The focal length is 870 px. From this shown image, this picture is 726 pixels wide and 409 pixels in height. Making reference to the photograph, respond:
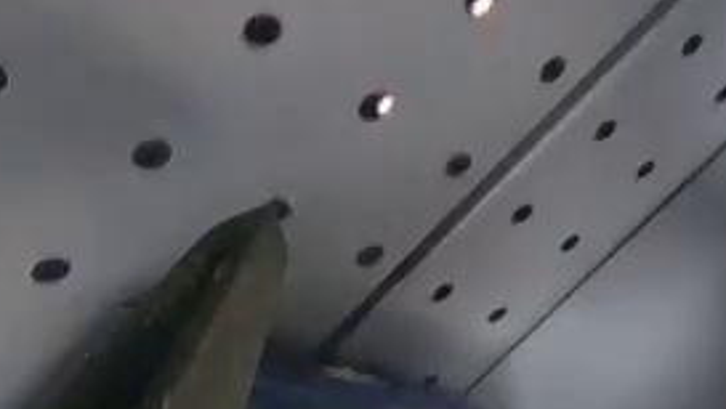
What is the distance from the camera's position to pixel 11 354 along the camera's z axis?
155 millimetres

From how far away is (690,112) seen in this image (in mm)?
184

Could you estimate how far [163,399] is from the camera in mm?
90

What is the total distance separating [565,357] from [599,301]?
0.02 meters

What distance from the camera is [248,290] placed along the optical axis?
11.2cm

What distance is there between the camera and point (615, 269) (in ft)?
0.68

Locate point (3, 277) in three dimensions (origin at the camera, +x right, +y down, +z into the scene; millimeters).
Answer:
(-53, 12, 146)

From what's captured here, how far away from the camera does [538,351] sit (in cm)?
21.1

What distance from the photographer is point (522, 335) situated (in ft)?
0.71

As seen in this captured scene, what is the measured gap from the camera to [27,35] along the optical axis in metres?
0.12

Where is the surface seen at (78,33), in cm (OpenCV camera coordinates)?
(-3.5, -2.2, 12.6)

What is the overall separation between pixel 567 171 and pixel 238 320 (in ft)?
0.31

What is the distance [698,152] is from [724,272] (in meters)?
0.03

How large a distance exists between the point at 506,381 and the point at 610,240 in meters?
0.04

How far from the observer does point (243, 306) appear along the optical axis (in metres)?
0.11

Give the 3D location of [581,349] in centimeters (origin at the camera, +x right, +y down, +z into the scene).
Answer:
(5.2, 3.5, 20.5)

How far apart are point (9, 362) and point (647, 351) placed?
0.13 m
